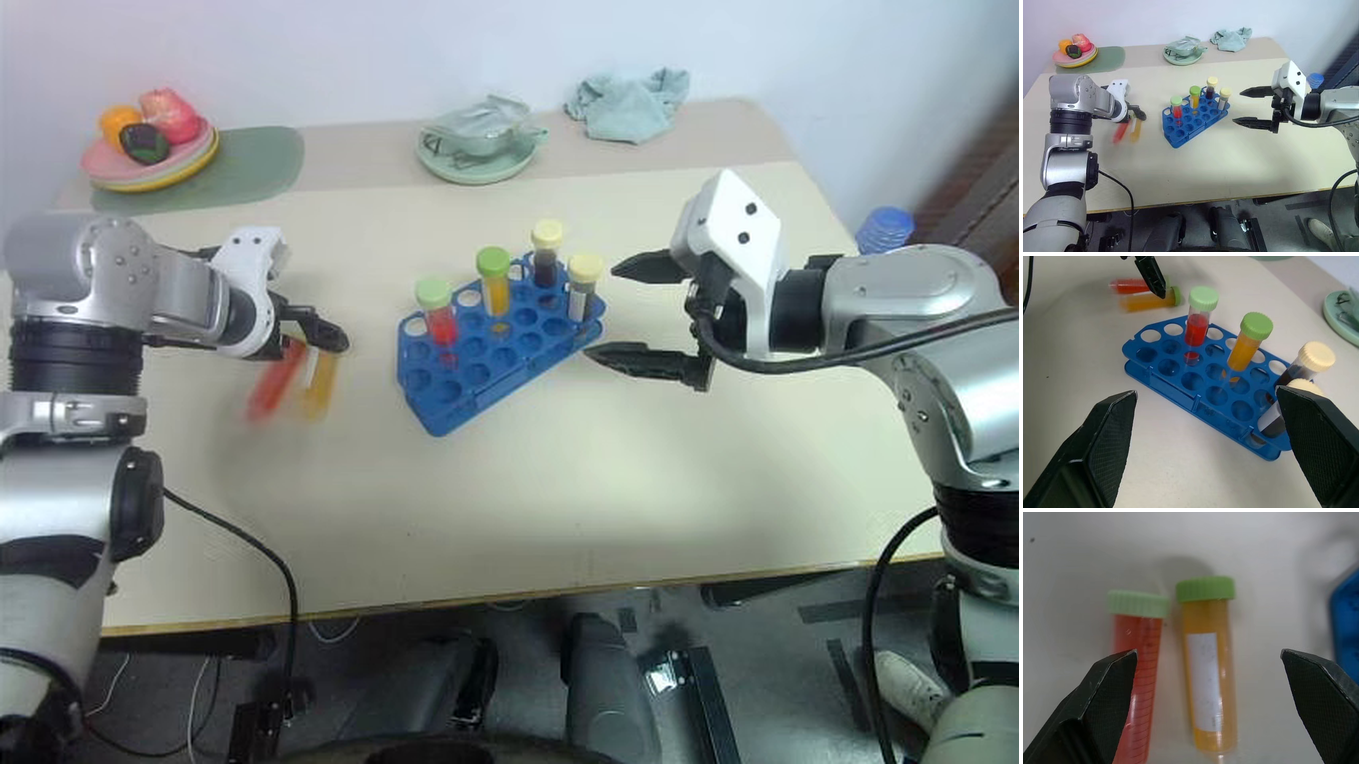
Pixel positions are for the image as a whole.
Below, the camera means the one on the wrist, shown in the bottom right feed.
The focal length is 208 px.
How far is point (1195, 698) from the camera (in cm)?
12.8
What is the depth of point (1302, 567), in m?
0.142
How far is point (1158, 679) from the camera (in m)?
0.140
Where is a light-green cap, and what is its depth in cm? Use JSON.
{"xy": [1138, 604], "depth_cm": 11.4}
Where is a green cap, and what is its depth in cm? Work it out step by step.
Position in the image: (1205, 589)
Edge pixels: (1176, 591), (1234, 586)
Size in the image = sqrt((1234 - 1176)**2 + (591 - 586)**2) = 58 px
Actual size ~ 3.4 cm
Distance from the camera = focal length * actual size / size in the image = 208 * 3.4 / 58 = 12.2 cm
